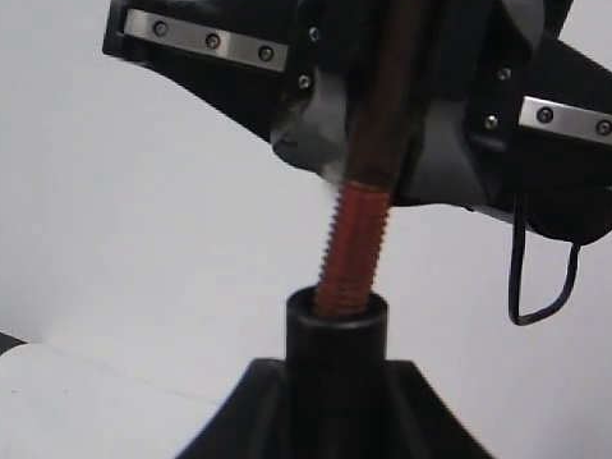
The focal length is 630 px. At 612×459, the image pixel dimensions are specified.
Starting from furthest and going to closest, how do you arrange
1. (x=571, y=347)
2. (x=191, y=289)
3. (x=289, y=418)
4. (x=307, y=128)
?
(x=191, y=289)
(x=571, y=347)
(x=307, y=128)
(x=289, y=418)

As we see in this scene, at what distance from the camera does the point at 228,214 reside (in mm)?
712

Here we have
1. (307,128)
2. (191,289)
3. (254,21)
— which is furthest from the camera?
(191,289)

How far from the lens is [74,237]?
2.511 ft

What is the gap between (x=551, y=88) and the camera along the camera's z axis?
6.37 inches

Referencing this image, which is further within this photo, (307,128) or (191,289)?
(191,289)

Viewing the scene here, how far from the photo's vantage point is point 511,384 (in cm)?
67.6

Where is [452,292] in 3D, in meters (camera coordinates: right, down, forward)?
(0.157, 0.067, 0.670)

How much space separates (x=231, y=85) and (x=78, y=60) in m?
0.597

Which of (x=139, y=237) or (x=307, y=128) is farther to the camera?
(x=139, y=237)

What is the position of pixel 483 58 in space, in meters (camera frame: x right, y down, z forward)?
(0.043, -0.041, 0.151)

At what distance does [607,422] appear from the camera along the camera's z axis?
2.165ft

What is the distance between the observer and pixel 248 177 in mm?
695

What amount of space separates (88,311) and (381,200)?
74.5cm

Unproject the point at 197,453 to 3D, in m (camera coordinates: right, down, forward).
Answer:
(-0.014, 0.029, 0.083)

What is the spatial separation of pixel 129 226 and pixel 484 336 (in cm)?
42.1

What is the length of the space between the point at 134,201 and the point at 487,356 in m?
0.431

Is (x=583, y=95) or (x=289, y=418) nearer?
(x=289, y=418)

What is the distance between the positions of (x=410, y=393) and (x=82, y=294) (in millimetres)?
742

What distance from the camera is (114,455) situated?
0.621 m

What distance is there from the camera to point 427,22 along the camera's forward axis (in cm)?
9.4

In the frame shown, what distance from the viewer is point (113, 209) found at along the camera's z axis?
74.4 centimetres

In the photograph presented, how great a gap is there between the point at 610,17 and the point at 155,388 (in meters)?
0.639
